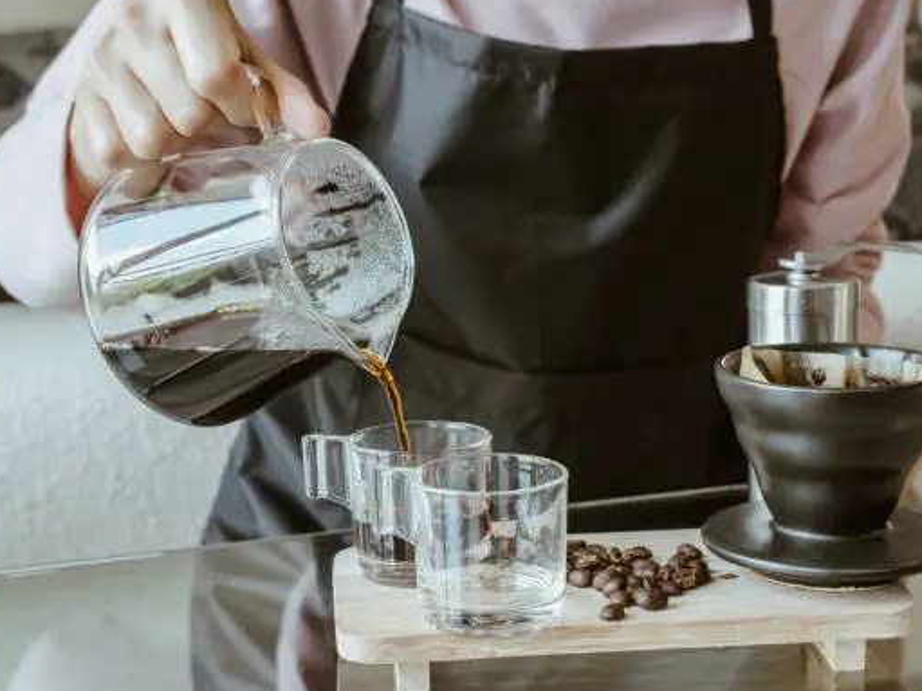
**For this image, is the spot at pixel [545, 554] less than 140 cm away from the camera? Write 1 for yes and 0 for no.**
1

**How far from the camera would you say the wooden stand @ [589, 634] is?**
107.5 cm.

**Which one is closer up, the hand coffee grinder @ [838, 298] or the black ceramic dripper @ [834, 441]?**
the black ceramic dripper

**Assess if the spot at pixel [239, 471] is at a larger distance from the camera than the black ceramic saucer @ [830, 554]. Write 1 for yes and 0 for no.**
1

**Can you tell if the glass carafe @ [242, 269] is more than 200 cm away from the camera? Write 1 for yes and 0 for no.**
0

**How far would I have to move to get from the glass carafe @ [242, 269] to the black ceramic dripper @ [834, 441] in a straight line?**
Around 29.8 cm, point to point.

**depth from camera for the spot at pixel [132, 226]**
The camera is 114.4 cm from the spot at pixel [132, 226].

